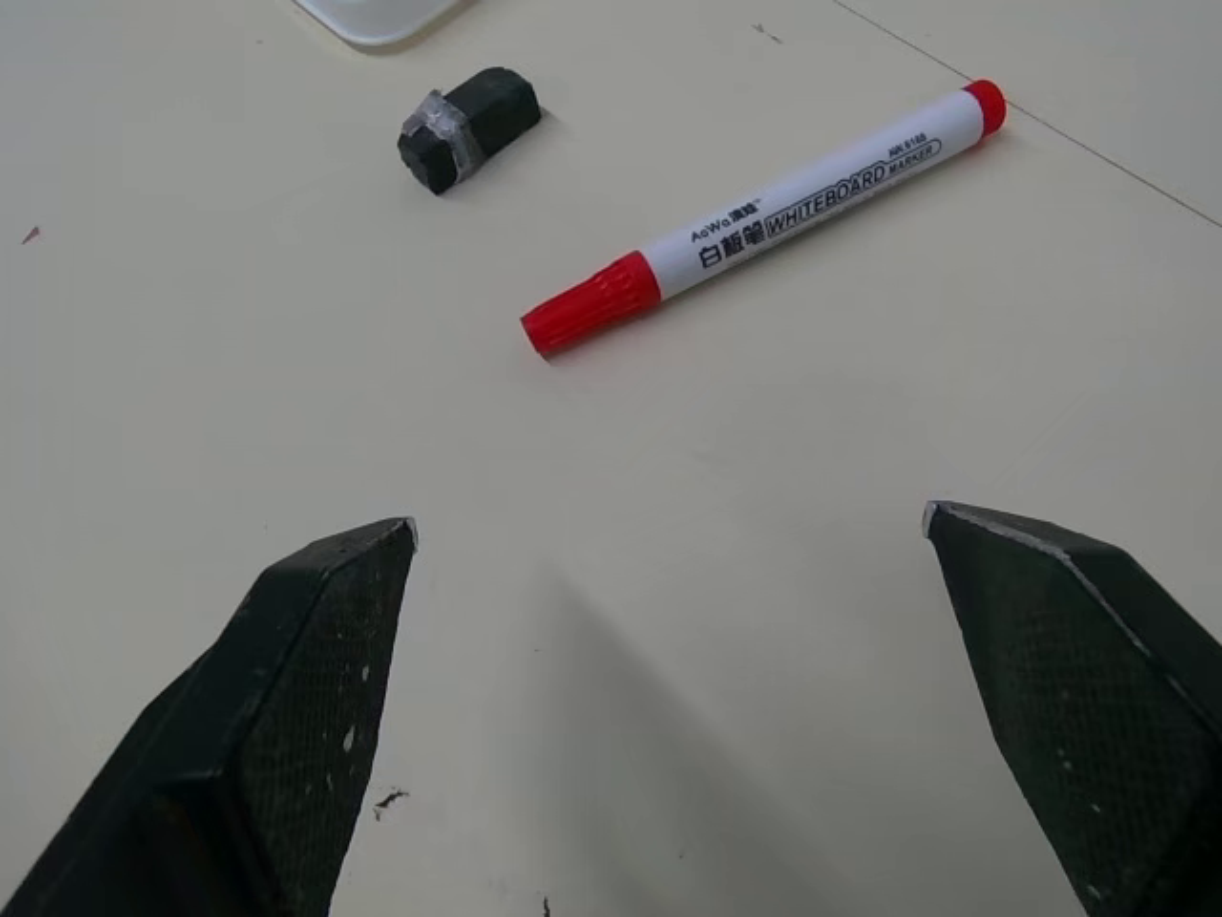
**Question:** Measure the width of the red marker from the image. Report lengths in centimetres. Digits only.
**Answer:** 1.2

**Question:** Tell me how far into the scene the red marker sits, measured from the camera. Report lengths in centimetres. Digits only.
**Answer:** 17.4

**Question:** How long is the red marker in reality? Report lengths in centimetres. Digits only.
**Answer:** 13.2

